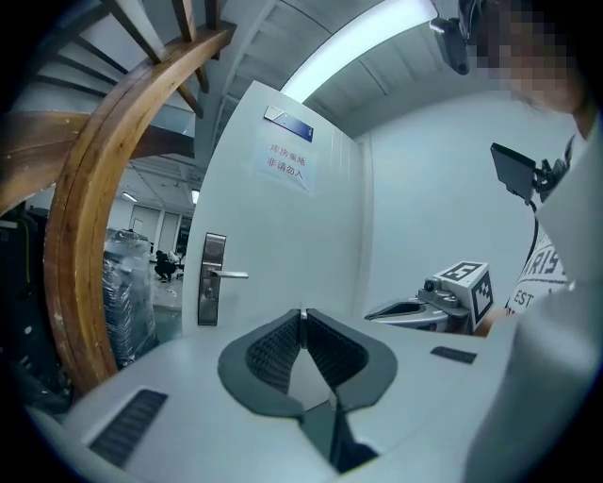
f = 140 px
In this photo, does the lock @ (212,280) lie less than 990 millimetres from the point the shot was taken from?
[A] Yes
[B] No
A

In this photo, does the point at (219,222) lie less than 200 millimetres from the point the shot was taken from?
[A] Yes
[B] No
B

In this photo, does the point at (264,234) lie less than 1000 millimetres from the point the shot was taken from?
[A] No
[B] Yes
B

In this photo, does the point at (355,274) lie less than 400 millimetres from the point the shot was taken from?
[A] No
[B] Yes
A

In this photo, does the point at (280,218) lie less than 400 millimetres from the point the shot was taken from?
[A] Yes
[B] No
B

